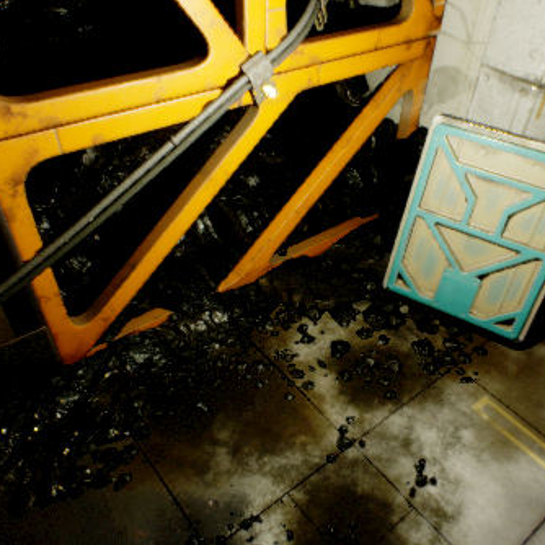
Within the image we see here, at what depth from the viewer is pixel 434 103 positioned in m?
6.11

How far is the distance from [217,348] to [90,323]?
1.27 metres

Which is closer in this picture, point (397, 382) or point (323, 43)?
point (323, 43)

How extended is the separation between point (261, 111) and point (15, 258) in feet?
7.83

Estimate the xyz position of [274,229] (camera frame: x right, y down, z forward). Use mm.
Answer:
(40, -463, 5869)

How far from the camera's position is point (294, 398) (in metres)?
4.98

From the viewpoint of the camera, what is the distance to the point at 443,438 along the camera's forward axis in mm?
4657

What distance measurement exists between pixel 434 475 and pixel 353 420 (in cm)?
86

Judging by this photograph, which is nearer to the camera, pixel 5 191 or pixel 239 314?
pixel 5 191

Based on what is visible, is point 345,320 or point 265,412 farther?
point 345,320

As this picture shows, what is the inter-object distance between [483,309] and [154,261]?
3.42m

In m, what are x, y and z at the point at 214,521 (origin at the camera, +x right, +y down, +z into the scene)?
(-0.45, 1.98, 4.08)

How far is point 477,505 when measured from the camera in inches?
164

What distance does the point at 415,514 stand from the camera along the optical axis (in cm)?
411

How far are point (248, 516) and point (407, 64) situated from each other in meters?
4.86

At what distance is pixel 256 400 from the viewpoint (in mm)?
4964

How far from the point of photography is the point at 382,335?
5.60 m

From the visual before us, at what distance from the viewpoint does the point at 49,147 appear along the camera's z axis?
3.83m

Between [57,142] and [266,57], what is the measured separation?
70.2 inches

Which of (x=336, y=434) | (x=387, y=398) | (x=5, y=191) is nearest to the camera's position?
(x=5, y=191)

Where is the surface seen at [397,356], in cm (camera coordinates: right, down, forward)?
(133, 90, 540)

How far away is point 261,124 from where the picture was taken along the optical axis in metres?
4.88

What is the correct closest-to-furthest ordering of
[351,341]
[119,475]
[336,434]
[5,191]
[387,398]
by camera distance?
1. [5,191]
2. [119,475]
3. [336,434]
4. [387,398]
5. [351,341]
